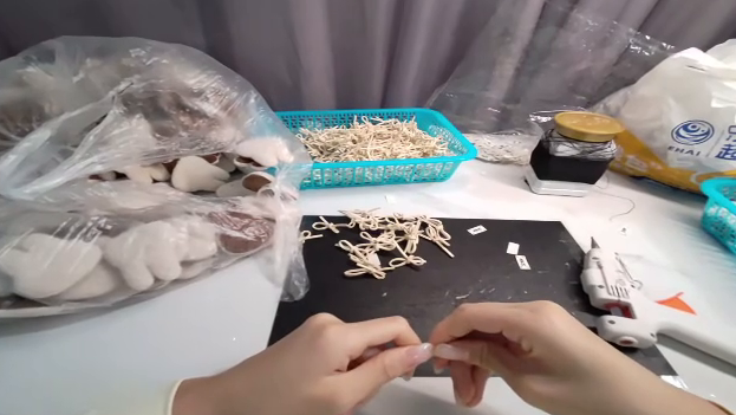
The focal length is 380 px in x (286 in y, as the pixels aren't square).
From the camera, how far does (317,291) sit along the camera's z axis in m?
0.344

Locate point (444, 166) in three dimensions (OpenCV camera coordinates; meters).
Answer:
(0.098, -0.070, 0.472)

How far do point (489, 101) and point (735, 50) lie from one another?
29.1cm

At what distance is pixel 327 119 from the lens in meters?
0.590

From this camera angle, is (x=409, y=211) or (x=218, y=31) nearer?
(x=409, y=211)

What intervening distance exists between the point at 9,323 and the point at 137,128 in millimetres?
233

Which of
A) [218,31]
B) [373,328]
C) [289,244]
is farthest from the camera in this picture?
[218,31]

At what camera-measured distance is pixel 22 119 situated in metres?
0.429

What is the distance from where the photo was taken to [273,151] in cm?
39.6

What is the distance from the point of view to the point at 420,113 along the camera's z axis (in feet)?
1.943

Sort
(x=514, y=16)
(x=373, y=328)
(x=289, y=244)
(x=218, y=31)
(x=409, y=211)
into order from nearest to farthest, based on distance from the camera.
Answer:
(x=373, y=328) → (x=289, y=244) → (x=409, y=211) → (x=514, y=16) → (x=218, y=31)

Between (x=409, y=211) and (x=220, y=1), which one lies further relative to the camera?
(x=220, y=1)

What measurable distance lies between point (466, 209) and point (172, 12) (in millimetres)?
550

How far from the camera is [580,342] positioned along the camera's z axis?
0.610 feet

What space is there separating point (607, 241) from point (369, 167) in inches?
11.32

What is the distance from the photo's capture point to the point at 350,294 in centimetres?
34.1

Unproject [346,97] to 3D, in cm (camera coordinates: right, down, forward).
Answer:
(-3.5, -24.8, 61.5)

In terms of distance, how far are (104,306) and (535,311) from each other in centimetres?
31.3

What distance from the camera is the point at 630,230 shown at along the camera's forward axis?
0.428 m

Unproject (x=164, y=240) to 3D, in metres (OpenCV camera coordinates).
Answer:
(-0.163, 0.033, 0.307)

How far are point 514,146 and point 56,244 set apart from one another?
1.864ft

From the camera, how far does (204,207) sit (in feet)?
1.137
